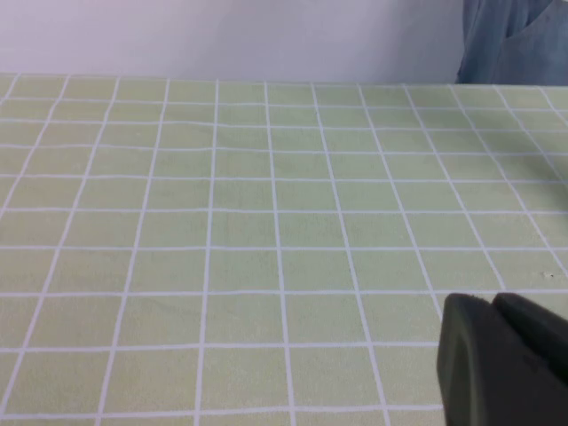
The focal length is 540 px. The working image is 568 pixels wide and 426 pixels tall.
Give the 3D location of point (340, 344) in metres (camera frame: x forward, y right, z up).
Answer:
(0.320, 0.035, -0.071)

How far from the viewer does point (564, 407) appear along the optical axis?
6.6 centimetres

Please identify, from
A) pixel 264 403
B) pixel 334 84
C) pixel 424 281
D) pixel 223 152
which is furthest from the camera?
pixel 334 84

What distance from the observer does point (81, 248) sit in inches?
14.59

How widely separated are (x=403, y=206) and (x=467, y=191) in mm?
60

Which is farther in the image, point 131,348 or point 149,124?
point 149,124

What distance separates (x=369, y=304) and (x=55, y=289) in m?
0.198

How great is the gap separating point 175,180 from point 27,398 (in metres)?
0.202

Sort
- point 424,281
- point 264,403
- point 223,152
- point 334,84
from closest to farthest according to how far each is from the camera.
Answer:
point 264,403 → point 424,281 → point 223,152 → point 334,84

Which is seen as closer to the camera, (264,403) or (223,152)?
(264,403)

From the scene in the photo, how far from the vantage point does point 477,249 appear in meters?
0.387

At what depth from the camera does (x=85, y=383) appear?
29.3 centimetres

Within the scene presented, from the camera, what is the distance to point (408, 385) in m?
0.301

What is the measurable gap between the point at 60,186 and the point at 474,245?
1.032ft

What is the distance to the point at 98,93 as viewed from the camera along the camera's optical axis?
0.536 m

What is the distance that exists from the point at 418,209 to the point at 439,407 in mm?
170

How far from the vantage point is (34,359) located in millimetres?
302

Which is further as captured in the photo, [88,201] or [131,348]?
[88,201]

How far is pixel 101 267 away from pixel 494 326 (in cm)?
30.7

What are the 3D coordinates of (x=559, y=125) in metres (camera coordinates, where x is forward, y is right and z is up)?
(0.530, 0.271, 0.097)

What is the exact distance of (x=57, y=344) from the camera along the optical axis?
310 mm

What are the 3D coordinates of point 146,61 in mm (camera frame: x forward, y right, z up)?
(643, -159, 194)

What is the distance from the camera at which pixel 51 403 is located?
28.3 cm
